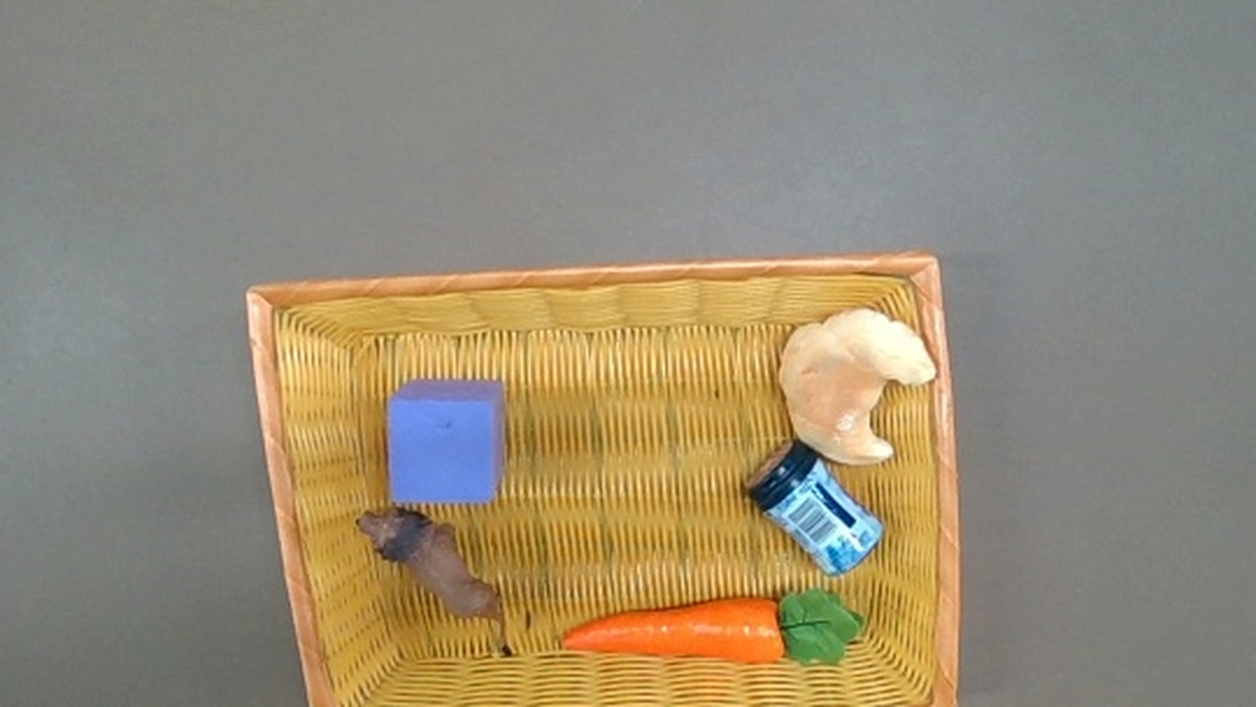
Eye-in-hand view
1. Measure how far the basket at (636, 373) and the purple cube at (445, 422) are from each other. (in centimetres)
approx 12.6 centimetres
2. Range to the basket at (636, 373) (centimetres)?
57.2 centimetres from the camera.
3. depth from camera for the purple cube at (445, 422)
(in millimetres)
Approximately 514 millimetres.
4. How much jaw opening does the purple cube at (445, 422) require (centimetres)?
Something like 6.5 centimetres.
